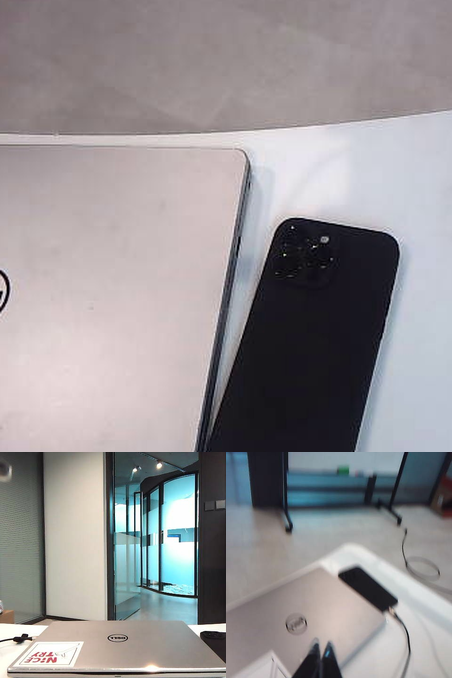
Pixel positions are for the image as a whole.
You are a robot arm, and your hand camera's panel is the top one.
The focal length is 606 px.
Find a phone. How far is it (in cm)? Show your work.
Pixel: (306, 355)
Edge pixels: (241, 342), (372, 376)
Span in pixels = √((372 - 241)² + (376 - 342)²) = 135 px
Real span ≈ 7.9 cm
Depth = focal length × real span / span in pixels = 606 × 7.9 / 135 = 35.5 cm
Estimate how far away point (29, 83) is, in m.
1.445
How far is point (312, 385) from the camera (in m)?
0.340
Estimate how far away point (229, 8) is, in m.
1.420
